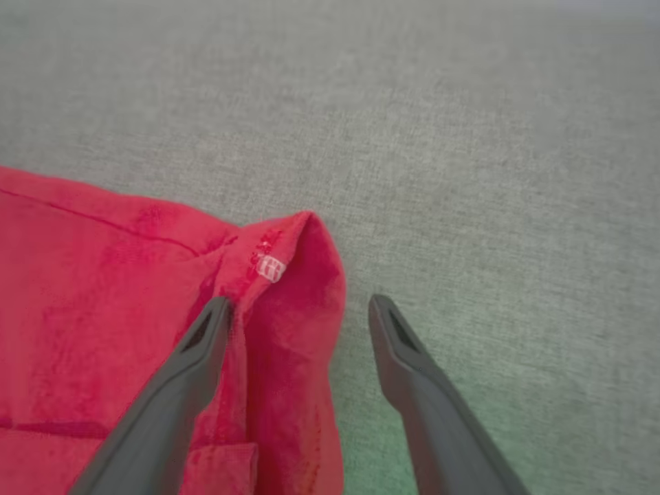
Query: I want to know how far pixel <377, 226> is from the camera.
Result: 14.0 cm
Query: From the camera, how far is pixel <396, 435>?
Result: 11.2 cm
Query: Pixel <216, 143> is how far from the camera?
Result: 15.9 cm
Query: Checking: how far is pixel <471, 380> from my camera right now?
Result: 11.9 cm
